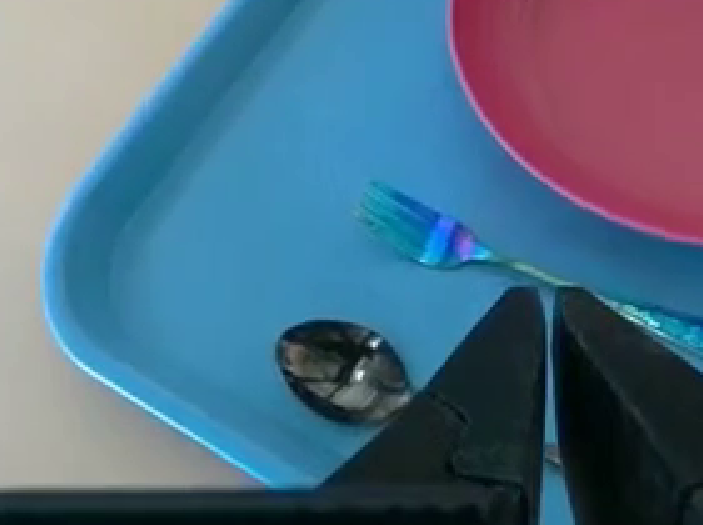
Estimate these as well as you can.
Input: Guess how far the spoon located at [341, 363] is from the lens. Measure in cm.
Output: ~33.3 centimetres.
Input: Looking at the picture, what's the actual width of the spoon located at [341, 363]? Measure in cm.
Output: ~5.2 centimetres.
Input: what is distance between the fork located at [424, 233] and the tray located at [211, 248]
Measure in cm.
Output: ~9.8 centimetres.
